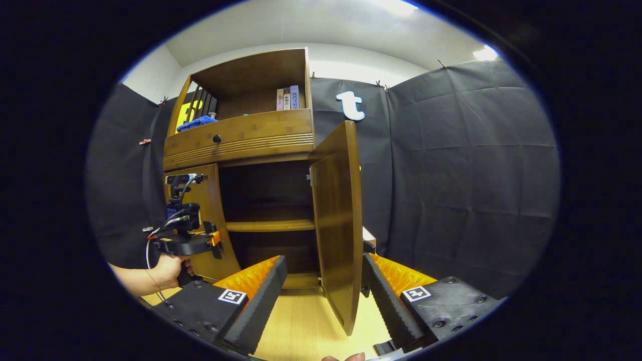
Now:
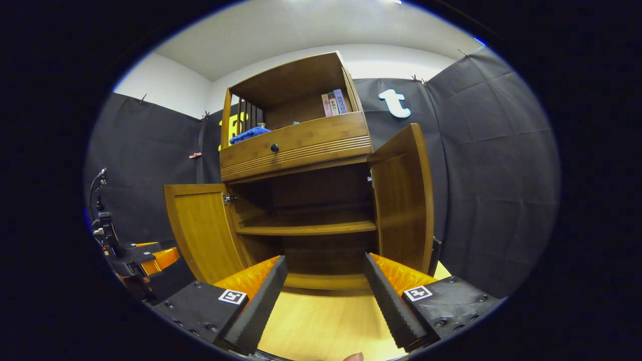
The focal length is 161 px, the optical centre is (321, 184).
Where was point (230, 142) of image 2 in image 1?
[177, 130]
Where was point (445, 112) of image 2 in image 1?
[400, 119]
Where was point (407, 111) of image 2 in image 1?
[361, 114]
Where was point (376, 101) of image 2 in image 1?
[333, 101]
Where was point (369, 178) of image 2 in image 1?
[308, 176]
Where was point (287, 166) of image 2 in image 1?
[227, 159]
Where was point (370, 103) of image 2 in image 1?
[325, 102]
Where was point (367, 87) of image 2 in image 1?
[327, 87]
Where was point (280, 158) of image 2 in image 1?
[221, 149]
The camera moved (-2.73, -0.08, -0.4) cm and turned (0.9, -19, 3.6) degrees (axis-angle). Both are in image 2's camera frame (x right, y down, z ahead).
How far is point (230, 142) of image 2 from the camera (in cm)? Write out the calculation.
Match in image 1: (177, 130)
Lens distortion: too large to triangulate
Depth by eye ≈ 60.2 cm
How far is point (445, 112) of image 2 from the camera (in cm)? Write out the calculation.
Match in image 1: (400, 119)
Lens distortion: too large to triangulate
Depth by eye ≈ 77.7 cm
